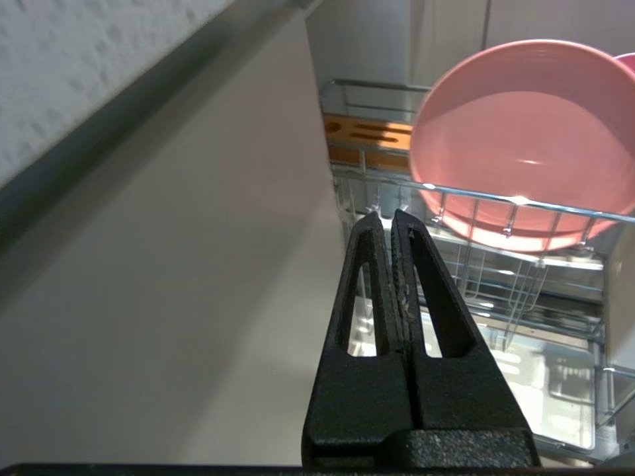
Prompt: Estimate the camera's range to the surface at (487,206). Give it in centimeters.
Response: Roughly 42.4 cm

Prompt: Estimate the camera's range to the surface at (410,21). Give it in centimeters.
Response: Roughly 51.1 cm

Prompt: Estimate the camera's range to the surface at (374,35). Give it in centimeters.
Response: Roughly 53.9 cm

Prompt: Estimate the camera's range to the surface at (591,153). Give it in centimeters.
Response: Roughly 37.4 cm

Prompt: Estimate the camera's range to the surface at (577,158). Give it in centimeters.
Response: Roughly 38.3 cm

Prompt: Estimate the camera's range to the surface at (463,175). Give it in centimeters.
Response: Roughly 43.8 cm

